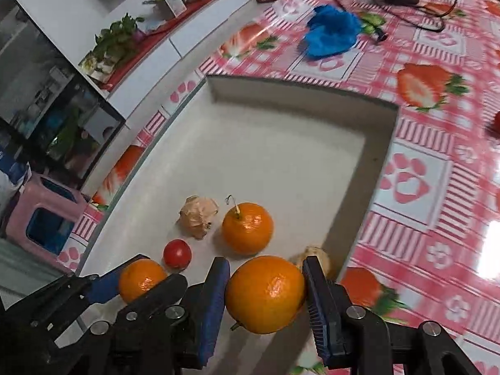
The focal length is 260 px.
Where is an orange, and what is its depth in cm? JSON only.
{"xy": [265, 294], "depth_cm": 9.9}
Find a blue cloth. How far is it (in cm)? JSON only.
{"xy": [332, 27], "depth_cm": 27.4}
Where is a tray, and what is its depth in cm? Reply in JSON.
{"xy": [284, 139], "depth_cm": 22.5}
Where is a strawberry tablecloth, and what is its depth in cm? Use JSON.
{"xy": [450, 180], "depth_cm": 16.1}
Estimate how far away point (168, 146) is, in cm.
24.9
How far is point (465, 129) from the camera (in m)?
0.17
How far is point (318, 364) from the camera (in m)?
0.14
